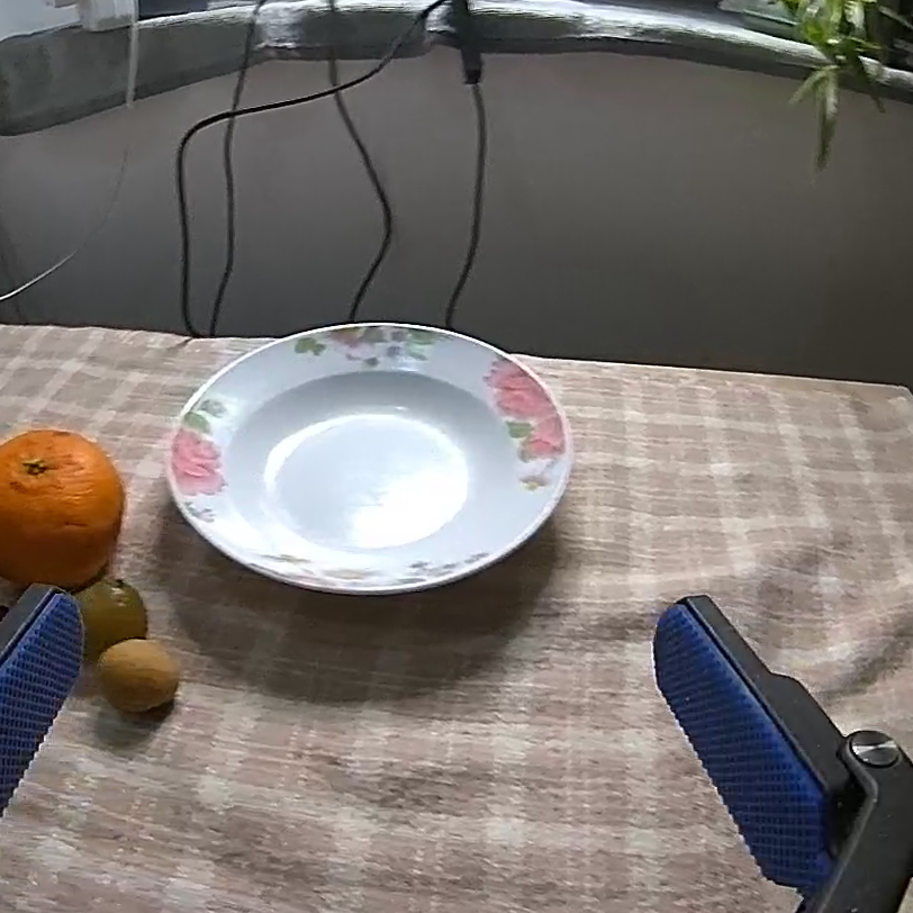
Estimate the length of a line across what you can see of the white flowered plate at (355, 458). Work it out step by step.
Actual span ~ 17.5 cm
Edge pixels: (170, 458), (571, 458)
Apparent span = 571 - 170 = 401 px
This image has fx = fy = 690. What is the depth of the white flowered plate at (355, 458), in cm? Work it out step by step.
Depth = focal length * actual span / apparent span = 690 * 17.5 / 401 = 30.1 cm
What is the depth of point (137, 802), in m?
0.20
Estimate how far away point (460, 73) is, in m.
0.44
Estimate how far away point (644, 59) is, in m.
0.41
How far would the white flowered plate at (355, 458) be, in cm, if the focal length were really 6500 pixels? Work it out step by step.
Depth = focal length * actual span / apparent span = 6500 * 17.5 / 401 = 283.7 cm
